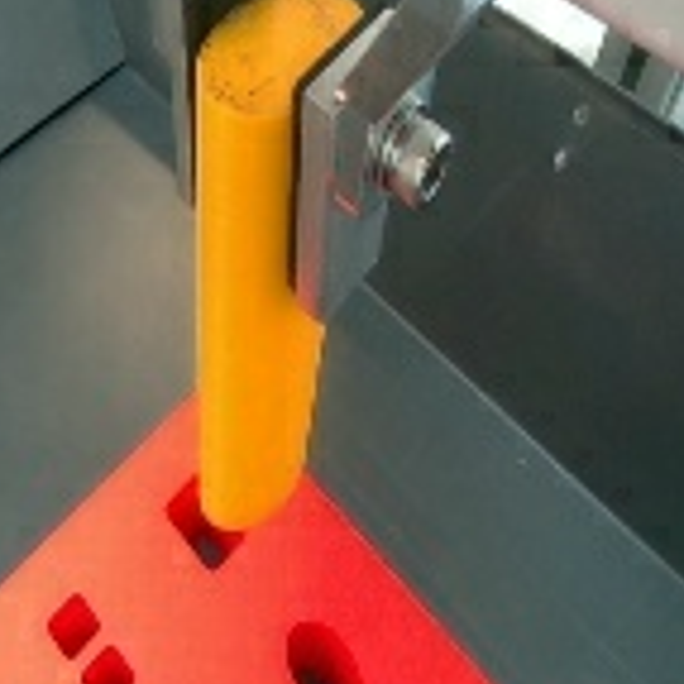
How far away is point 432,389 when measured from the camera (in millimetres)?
462

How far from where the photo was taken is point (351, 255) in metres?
0.137

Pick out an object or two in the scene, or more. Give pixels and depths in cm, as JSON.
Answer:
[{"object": "peg", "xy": [265, 265], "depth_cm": 13.8}]

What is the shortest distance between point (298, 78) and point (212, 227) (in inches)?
1.03

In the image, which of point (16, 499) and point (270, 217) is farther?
point (16, 499)

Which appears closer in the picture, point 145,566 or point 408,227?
point 145,566

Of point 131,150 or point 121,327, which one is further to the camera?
point 131,150

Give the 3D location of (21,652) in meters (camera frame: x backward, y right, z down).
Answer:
(-0.306, -0.139, 0.102)

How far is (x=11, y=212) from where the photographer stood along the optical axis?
0.486 meters

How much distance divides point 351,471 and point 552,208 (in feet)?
0.491

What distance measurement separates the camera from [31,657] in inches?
12.01

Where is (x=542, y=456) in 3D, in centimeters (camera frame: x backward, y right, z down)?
(-44.9, 11.4, 5.0)

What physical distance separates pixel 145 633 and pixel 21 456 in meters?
0.136

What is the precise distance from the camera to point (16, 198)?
1.618 ft

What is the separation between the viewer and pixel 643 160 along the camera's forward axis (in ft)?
1.209

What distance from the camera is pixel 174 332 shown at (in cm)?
45.7

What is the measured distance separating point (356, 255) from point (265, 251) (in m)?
0.017

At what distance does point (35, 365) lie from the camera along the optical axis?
0.433m
